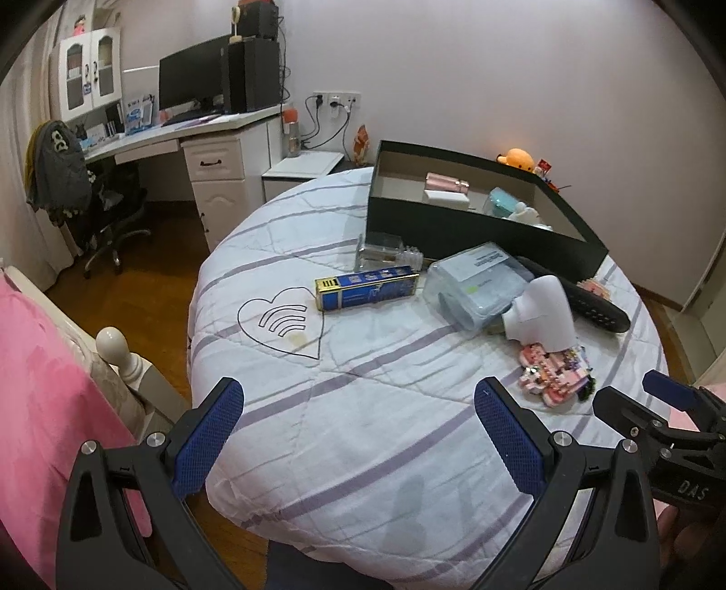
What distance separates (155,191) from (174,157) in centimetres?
40.5

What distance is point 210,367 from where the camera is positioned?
0.167 meters

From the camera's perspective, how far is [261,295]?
0.686 ft

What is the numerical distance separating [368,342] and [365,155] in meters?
1.346

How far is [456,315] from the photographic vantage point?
19.7cm

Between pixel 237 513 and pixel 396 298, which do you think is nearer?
pixel 237 513

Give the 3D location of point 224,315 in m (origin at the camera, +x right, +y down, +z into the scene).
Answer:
(-0.099, 0.012, 0.193)

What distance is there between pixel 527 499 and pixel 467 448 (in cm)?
5.4

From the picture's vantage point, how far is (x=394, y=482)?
0.121 metres

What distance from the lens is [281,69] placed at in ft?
3.386

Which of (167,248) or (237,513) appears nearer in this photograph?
(237,513)

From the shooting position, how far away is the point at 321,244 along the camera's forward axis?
263 millimetres

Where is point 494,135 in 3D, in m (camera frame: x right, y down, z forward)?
(0.715, -0.848, 1.134)

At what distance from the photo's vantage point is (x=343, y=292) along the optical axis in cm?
19.9

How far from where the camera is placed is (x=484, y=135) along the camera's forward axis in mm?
1148

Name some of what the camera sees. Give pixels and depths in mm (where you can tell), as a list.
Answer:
- chair (113, 236)
- round quilted table (363, 409): 151 mm
- blue carton (368, 293): 206 mm
- pink bed (41, 386)
- black open box (454, 227): 235 mm
- clear plastic case (477, 286)

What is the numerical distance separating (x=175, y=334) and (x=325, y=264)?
3.576ft

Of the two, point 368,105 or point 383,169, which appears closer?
point 383,169
